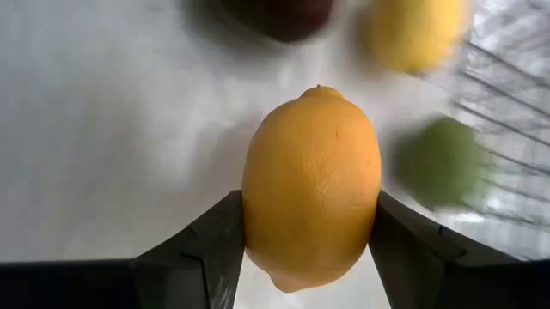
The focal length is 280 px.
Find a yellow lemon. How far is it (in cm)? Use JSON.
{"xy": [311, 184], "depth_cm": 8.2}
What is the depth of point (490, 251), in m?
0.061
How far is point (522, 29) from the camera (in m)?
0.257
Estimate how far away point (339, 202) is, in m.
0.083
